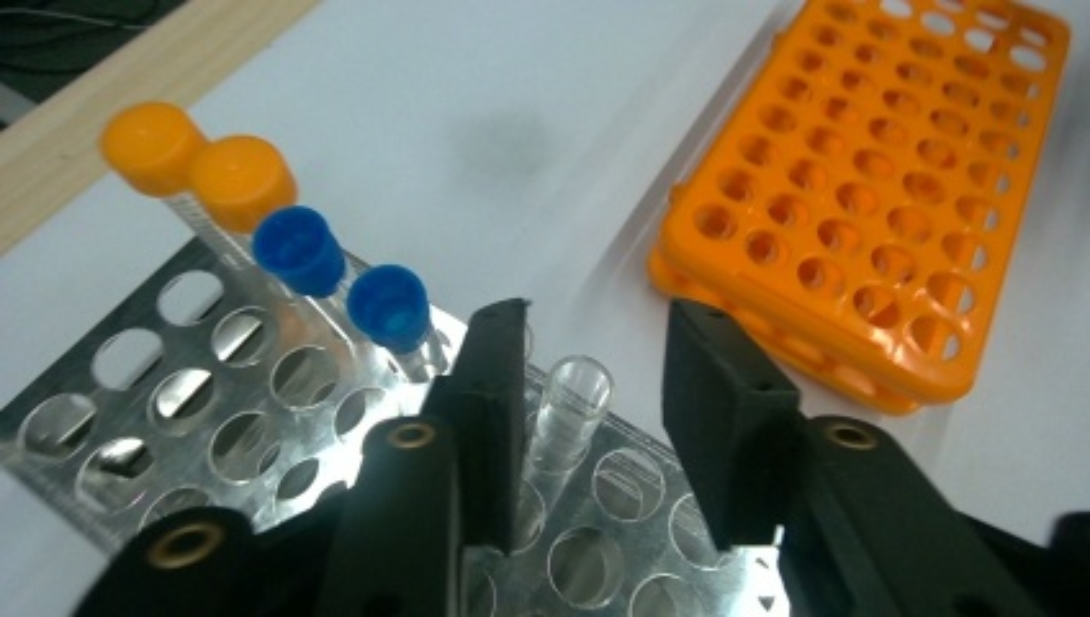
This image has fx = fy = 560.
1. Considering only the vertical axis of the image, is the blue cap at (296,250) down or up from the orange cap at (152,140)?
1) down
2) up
1
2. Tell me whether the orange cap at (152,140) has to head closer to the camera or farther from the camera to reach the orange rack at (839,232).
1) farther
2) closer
1
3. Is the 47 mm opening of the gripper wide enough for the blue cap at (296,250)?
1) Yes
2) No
1
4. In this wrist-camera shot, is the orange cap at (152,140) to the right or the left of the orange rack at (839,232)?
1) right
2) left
2
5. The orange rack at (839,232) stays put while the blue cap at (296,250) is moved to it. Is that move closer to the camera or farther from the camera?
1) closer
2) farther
2
